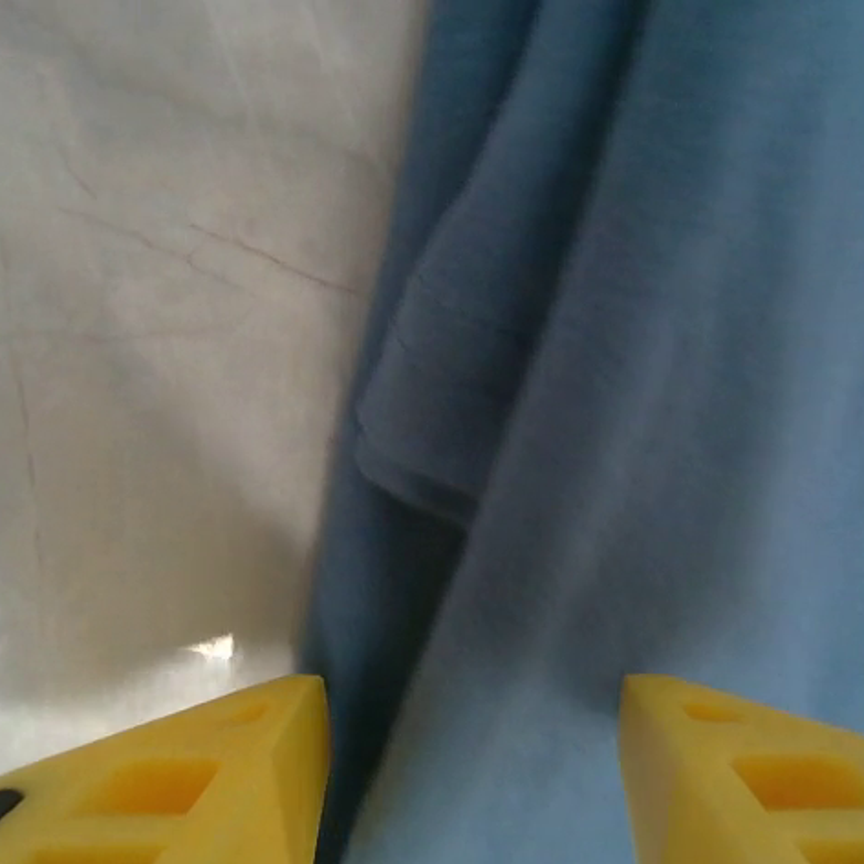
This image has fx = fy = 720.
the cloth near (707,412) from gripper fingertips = 54 mm
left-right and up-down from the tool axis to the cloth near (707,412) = right: 34 mm, up: 30 mm
